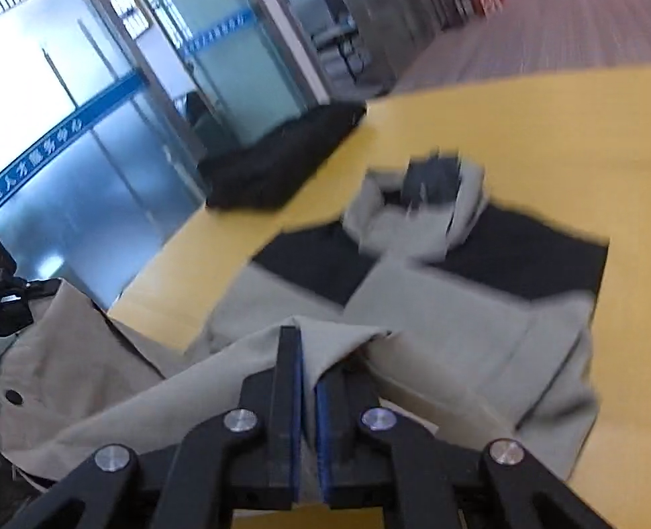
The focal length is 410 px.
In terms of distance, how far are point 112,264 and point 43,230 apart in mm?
314

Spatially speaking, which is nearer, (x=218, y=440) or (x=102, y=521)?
(x=102, y=521)

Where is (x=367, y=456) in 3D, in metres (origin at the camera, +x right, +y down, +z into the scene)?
(0.009, 0.039, 0.077)

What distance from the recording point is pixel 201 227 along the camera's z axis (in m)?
0.864

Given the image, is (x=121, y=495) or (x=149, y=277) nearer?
(x=121, y=495)

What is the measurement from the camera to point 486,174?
0.582 m

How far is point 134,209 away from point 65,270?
15.02 inches

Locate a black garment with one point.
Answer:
(284, 162)

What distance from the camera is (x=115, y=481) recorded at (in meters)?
0.060

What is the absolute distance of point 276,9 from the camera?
6.688 ft

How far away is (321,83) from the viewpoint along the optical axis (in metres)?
2.359

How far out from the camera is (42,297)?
0.841 feet

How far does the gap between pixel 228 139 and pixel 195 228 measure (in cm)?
201.5

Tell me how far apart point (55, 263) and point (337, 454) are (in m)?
1.572

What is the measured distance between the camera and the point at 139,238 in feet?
5.106

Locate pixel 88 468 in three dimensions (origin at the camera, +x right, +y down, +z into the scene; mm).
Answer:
(-44, 40, 62)

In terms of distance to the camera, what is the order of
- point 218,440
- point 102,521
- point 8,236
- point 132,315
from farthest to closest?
point 8,236
point 132,315
point 218,440
point 102,521

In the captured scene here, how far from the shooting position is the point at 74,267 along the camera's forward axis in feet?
4.421
